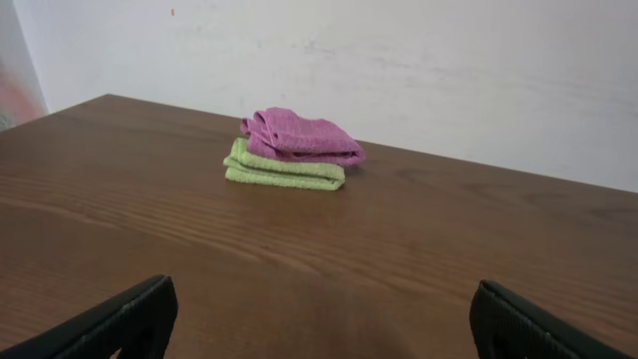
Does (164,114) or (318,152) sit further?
(164,114)

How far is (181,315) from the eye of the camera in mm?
266

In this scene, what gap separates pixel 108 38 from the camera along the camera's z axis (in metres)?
0.655

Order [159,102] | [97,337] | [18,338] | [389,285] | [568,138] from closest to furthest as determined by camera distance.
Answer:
1. [97,337]
2. [18,338]
3. [389,285]
4. [568,138]
5. [159,102]

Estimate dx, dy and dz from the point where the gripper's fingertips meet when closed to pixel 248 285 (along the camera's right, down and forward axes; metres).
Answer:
(-0.067, 0.064, 0.205)

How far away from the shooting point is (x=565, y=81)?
21.48 inches

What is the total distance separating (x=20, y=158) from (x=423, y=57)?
0.627m

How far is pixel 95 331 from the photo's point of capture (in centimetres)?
6.3

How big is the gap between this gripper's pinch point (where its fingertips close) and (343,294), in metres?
0.224

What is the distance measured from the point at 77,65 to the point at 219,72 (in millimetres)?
331

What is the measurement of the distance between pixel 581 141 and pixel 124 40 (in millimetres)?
901

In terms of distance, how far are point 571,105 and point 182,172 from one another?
65.1cm

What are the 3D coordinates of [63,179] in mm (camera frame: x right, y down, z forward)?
(-325, -2, 403)

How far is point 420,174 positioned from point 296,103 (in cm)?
27.9

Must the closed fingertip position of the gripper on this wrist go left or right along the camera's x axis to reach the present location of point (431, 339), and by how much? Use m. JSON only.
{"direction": "right", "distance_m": 0.095}

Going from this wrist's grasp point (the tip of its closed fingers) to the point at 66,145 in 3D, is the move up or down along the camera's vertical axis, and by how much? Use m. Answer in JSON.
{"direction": "up", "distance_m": 0.086}

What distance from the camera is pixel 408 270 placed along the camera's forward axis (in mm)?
343

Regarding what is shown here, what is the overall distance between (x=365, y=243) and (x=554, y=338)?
312 millimetres

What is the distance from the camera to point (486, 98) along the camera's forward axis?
0.578m

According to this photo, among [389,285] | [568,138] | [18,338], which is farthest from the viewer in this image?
[568,138]

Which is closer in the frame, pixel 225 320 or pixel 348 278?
pixel 225 320

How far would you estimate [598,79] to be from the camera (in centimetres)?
53.7

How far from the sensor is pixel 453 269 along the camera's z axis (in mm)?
353

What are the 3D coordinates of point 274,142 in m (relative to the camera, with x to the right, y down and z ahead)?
(-0.060, -0.049, 0.414)

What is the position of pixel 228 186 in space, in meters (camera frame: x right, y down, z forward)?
(-0.125, 0.009, 0.435)

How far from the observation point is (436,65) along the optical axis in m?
0.570

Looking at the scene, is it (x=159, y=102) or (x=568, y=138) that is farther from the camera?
(x=159, y=102)
